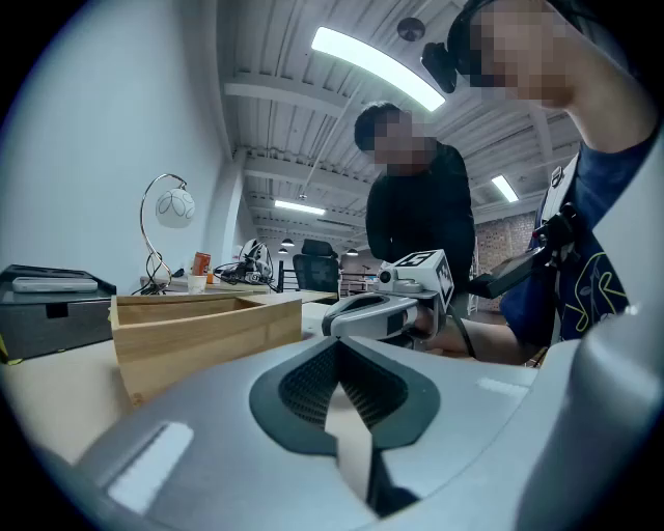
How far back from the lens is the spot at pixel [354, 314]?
0.5 ft.
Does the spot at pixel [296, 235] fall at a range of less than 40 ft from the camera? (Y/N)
Y.
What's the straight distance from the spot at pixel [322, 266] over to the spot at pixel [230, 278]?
2.7 ft.
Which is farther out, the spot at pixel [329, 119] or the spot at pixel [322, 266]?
The spot at pixel [329, 119].
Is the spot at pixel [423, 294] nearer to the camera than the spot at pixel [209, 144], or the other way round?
The spot at pixel [423, 294].
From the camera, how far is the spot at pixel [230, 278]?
3.7 ft.
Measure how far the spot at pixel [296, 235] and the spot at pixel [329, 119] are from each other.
11.7 ft.
